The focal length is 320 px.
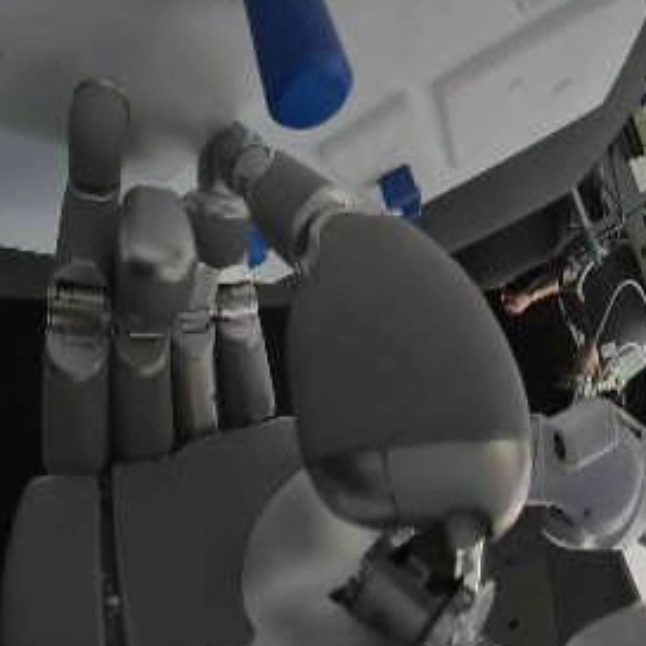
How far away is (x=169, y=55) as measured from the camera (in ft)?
0.25

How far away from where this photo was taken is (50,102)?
69 mm

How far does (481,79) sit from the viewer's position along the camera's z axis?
131mm

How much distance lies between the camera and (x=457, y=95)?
0.14 m

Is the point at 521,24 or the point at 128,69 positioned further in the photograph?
the point at 521,24

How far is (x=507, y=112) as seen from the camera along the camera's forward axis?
0.560 feet

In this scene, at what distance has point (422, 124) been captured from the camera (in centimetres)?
16.7

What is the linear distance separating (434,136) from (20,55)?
0.698ft

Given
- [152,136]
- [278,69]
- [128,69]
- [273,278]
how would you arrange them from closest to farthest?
[278,69]
[128,69]
[152,136]
[273,278]

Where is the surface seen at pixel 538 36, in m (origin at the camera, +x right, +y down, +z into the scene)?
(0.114, -0.104, 0.112)

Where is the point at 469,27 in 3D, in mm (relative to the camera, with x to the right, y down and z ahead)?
(71, -100, 108)

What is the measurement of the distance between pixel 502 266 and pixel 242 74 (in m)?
1.62

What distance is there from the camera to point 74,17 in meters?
0.05

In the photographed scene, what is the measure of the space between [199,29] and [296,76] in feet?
0.18

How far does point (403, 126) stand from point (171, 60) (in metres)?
0.12

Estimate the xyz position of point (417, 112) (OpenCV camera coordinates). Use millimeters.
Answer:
(56, -90, 156)

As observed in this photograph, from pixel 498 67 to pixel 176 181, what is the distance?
0.17m

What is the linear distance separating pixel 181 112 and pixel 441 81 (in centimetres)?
12.6

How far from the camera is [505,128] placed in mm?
193

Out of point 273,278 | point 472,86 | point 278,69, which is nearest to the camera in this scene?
point 278,69

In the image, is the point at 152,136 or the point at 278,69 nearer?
the point at 278,69

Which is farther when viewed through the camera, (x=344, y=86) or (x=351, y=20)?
(x=351, y=20)

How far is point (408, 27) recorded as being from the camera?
102 millimetres
